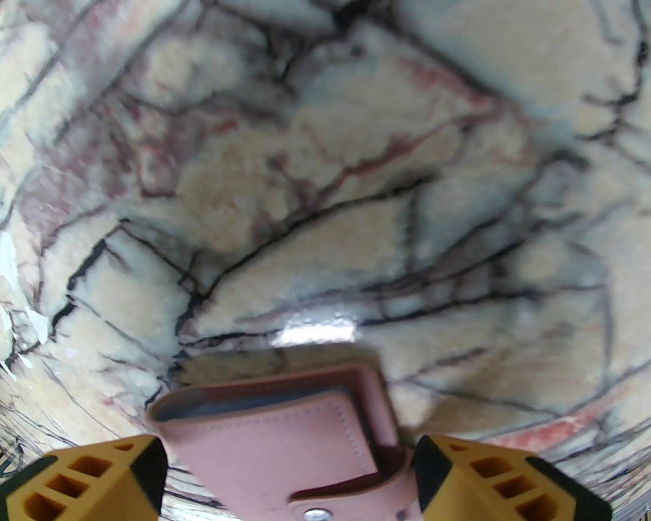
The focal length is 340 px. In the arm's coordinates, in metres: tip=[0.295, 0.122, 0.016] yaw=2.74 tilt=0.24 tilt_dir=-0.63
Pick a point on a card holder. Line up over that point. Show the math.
Card holder: pixel (263, 437)
Going straight down, the gripper lands at: (301, 432)
Offset right in the image ≈ -0.010 m
Offset up in the image ≈ 0.000 m
Image right, in the arm's axes = (cos(yaw), sin(yaw)) = (cos(2.74), sin(2.74)) = (-0.920, 0.391)
Image up, in the arm's axes = (-sin(yaw), cos(yaw)) = (-0.391, -0.920)
Move = offset right × image right + offset up × image up = -0.010 × (-0.920, 0.391) + 0.000 × (-0.391, -0.920) = (0.009, -0.004) m
Goal = tip + move = (0.295, 0.122) + (0.009, -0.004) = (0.304, 0.118) m
Length of the move = √(0.009² + (-0.004)²) = 0.010 m
Lined up already (within 0.02 m)? 0.010 < 0.02, so yes
